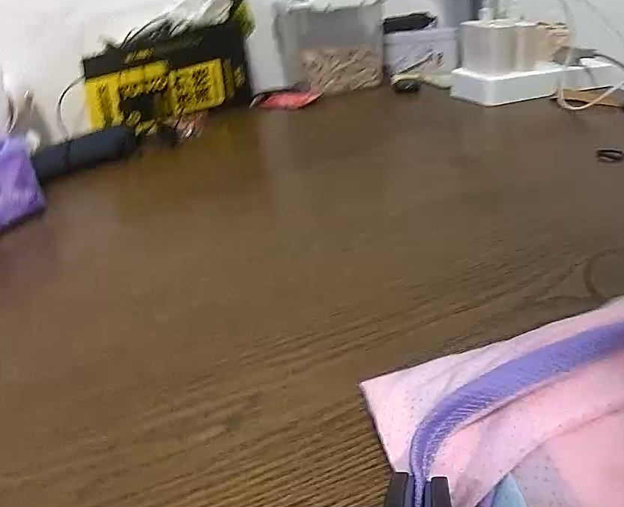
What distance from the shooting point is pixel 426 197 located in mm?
364

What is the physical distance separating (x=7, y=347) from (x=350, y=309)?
0.198 m

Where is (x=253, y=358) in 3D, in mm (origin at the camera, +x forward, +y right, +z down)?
(243, -26, 45)

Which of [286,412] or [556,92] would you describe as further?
[556,92]

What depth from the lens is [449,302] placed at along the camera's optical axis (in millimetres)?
258

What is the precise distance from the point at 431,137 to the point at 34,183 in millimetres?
353

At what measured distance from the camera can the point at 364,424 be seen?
0.199 meters

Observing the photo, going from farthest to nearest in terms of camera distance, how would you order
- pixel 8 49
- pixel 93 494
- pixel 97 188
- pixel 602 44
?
pixel 602 44, pixel 8 49, pixel 97 188, pixel 93 494

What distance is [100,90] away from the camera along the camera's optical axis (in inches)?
23.74

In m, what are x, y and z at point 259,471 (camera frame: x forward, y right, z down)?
(0.187, -0.020, 0.075)

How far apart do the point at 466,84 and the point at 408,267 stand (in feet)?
1.176

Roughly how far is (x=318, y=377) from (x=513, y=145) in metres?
0.300

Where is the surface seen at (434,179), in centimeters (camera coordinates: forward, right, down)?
(38.9, 8.4, -5.3)

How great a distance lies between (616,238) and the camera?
0.956ft

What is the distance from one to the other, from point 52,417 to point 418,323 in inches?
6.83

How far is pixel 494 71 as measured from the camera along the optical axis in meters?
0.554

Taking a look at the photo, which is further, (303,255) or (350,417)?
(303,255)

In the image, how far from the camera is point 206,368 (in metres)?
0.243

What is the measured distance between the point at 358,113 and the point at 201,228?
0.857 ft

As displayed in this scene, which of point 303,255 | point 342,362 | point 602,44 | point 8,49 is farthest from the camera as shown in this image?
point 602,44

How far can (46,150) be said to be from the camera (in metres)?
0.568

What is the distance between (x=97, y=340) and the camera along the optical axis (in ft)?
0.913

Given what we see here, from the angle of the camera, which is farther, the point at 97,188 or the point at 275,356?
the point at 97,188
